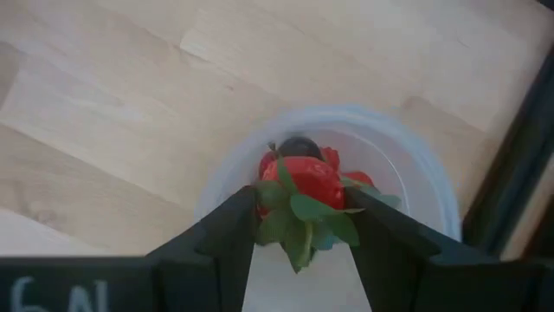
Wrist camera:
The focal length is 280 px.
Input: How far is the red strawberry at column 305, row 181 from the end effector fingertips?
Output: 1.4cm
